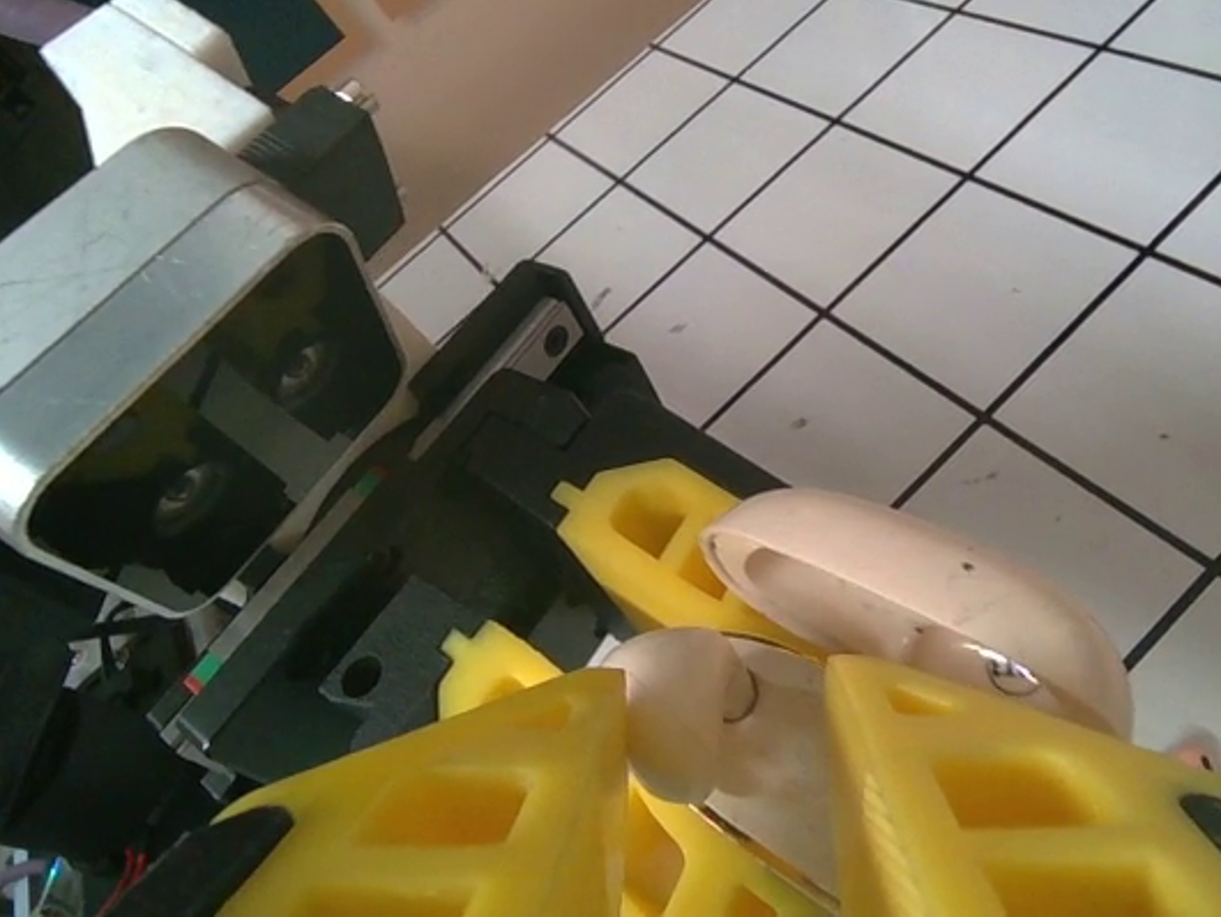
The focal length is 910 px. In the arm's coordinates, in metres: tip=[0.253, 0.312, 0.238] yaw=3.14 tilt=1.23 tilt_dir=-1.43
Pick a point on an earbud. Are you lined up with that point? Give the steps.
Earbud: at (692, 685)
Where the gripper would land if lowered straight down: (731, 712)
Error right in the image ≈ -0.003 m
Error up in the image ≈ 0.002 m
Image right, in the arm's axes = (cos(yaw), sin(yaw)) = (cos(3.14), sin(3.14)) = (-1.000, 0.002)
Image up, in the arm's axes = (-sin(yaw), cos(yaw)) = (-0.002, -1.000)
Move = error right * image right + error up * image up = -0.003 * (-1.000, 0.002) + 0.002 * (-0.002, -1.000) = (0.003, -0.002) m
Goal = tip + move = (0.253, 0.312) + (0.003, -0.002) = (0.256, 0.310) m
Length of the move = sqrt(0.003^2 + (-0.002)^2) = 0.004 m
Lined up (within 0.02 m)? 0.004 < 0.02, so yes
